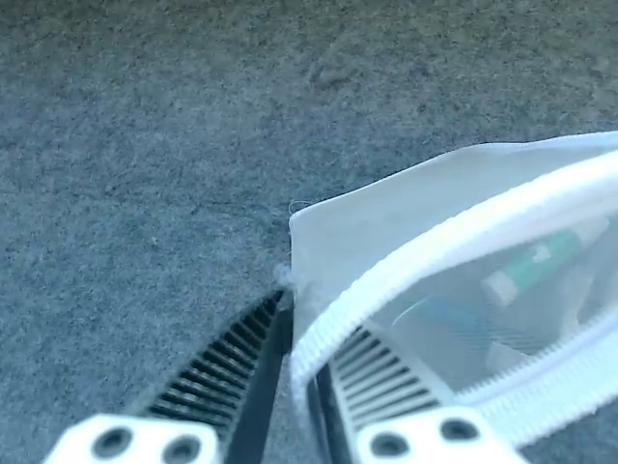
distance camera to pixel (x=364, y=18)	34.6 centimeters
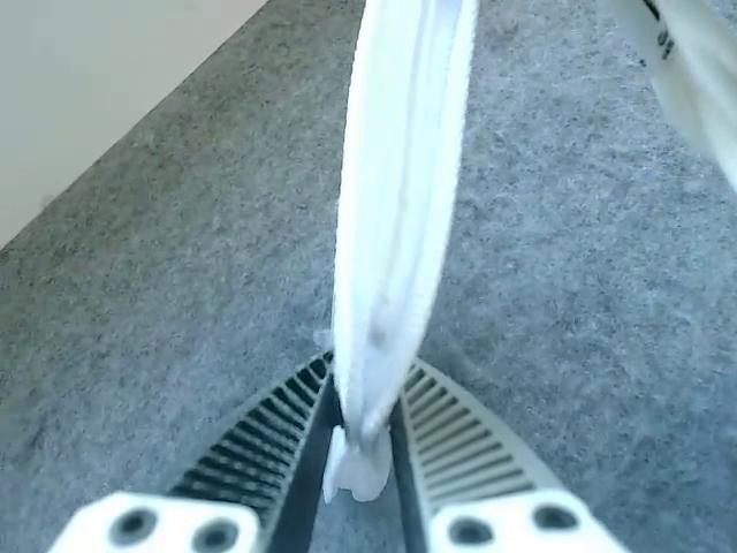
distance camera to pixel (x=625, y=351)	24.4 centimeters
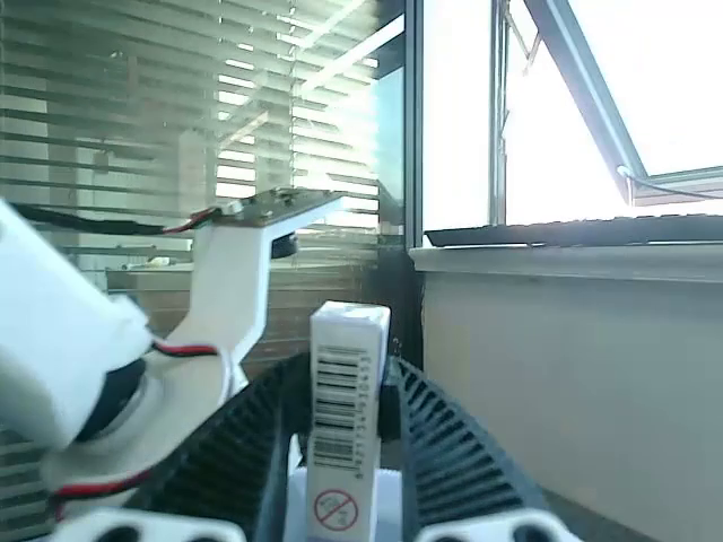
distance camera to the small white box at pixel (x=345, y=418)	11.8 centimeters
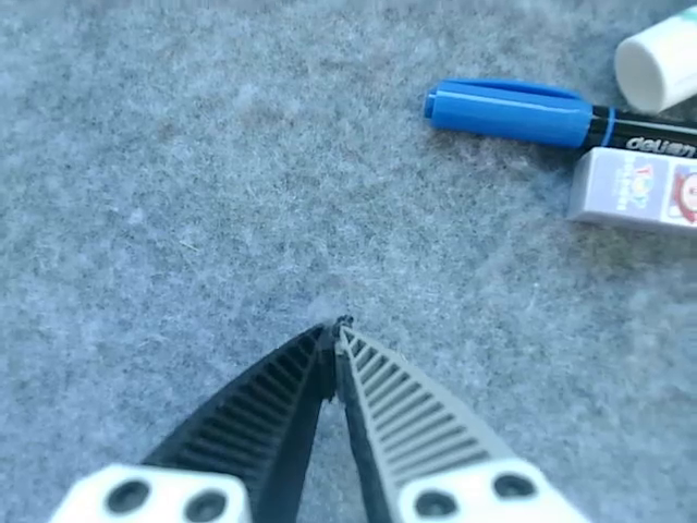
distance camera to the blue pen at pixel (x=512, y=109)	12.7 centimeters
